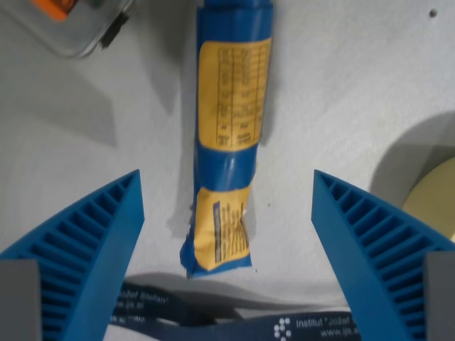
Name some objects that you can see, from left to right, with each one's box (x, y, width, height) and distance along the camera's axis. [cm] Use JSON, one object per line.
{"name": "clear plastic container", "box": [0, 0, 135, 58], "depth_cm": 19.2}
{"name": "dark blue lanyard", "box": [111, 283, 250, 58], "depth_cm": 26.3}
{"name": "blue yellow wrapper tube", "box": [181, 0, 92, 276], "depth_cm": 18.2}
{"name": "yellow round object", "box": [403, 158, 52, 84], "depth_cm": 23.3}

